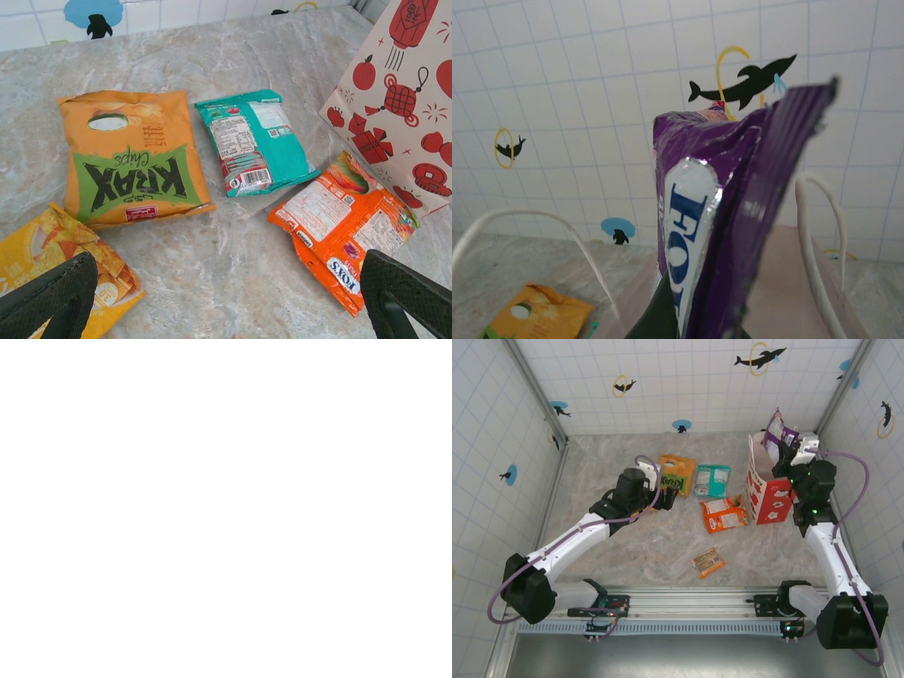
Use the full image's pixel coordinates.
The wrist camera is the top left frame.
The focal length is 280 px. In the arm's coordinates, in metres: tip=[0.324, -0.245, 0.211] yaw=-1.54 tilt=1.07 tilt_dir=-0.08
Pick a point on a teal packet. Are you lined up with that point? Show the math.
Teal packet: pixel (254, 145)
Going straight down, the gripper lands at: (186, 319)
Offset right in the image ≈ 0.069 m
Offset up in the image ≈ 0.193 m
Image right, in the arm's axes = (cos(yaw), sin(yaw)) = (cos(-1.54), sin(-1.54)) = (0.031, -1.000)
Image up, in the arm's axes = (-sin(yaw), cos(yaw)) = (1.000, 0.031)
Move = offset right × image right + offset up × image up = 0.069 × (0.031, -1.000) + 0.193 × (1.000, 0.031) = (0.195, -0.063) m
Goal = tip + move = (0.324, -0.245) + (0.195, -0.063) = (0.519, -0.308) m
Length of the move = √(0.195² + (-0.063)²) = 0.205 m
Lined up (within 0.02 m)? 0.205 ≥ 0.02, so no
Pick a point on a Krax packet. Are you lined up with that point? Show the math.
Krax packet: pixel (131, 166)
Going straight down, the gripper lands at: (186, 319)
Offset right in the image ≈ -0.074 m
Offset up in the image ≈ 0.146 m
Image right, in the arm's axes = (cos(yaw), sin(yaw)) = (cos(-1.54), sin(-1.54)) = (0.031, -1.000)
Image up, in the arm's axes = (-sin(yaw), cos(yaw)) = (1.000, 0.031)
Move = offset right × image right + offset up × image up = -0.074 × (0.031, -1.000) + 0.146 × (1.000, 0.031) = (0.144, 0.079) m
Goal = tip + move = (0.324, -0.245) + (0.144, 0.079) = (0.468, -0.166) m
Length of the move = √(0.144² + 0.079²) = 0.164 m
Lined up (within 0.02 m)? 0.164 ≥ 0.02, so no
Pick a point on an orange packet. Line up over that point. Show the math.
Orange packet: pixel (346, 219)
Going straight down, the gripper lands at: (186, 319)
Offset right in the image ≈ 0.174 m
Offset up in the image ≈ 0.103 m
Image right, in the arm's axes = (cos(yaw), sin(yaw)) = (cos(-1.54), sin(-1.54)) = (0.031, -1.000)
Image up, in the arm's axes = (-sin(yaw), cos(yaw)) = (1.000, 0.031)
Move = offset right × image right + offset up × image up = 0.174 × (0.031, -1.000) + 0.103 × (1.000, 0.031) = (0.108, -0.171) m
Goal = tip + move = (0.324, -0.245) + (0.108, -0.171) = (0.432, -0.416) m
Length of the move = √(0.108² + (-0.171)²) = 0.202 m
Lined up before the move (within 0.02 m)? 0.202 ≥ 0.02, so no
